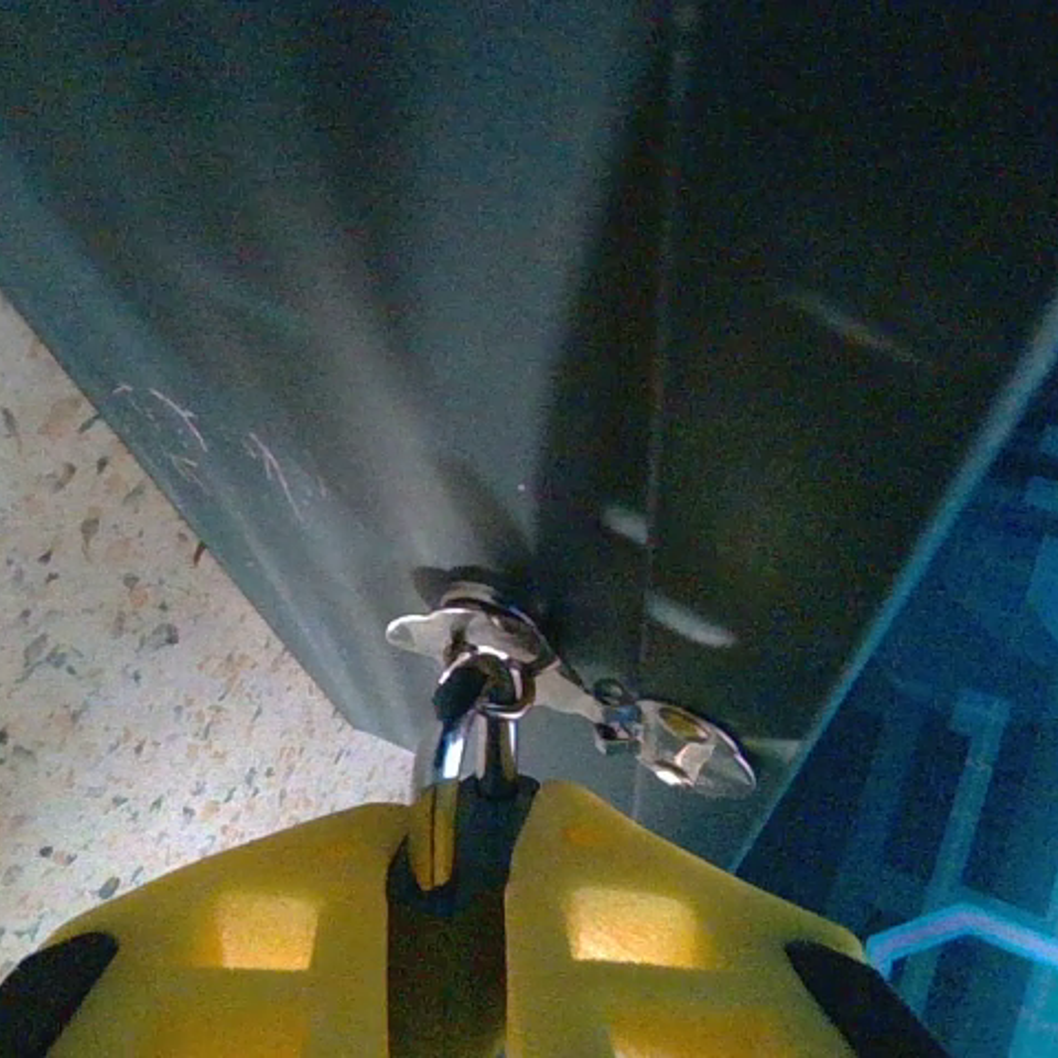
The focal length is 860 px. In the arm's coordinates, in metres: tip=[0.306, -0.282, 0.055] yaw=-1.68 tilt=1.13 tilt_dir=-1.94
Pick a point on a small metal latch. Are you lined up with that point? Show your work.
Small metal latch: at (686, 750)
Where the gripper would land if lowered vertically: (132, 699)
Offset right in the picture ≈ 0.018 m
Offset up in the picture ≈ 0.006 m (as if seen from straight overhead; perspective puts the point's pixel below the landing spot)
Picture right, in the arm's axes = (cos(yaw), sin(yaw)) = (cos(-1.68), sin(-1.68)) = (-0.109, -0.994)
Picture up, in the arm's axes = (-sin(yaw), cos(yaw)) = (0.994, -0.109)
Move = offset right × picture right + offset up × picture up = 0.018 × (-0.109, -0.994) + 0.006 × (0.994, -0.109) = (0.004, -0.019) m
Target = tip + move = (0.306, -0.282) + (0.004, -0.019) = (0.310, -0.301) m
Distance to move = √(0.004² + (-0.019)²) = 0.019 m
Lined up (within 0.02 m)? 0.019 < 0.02, so yes
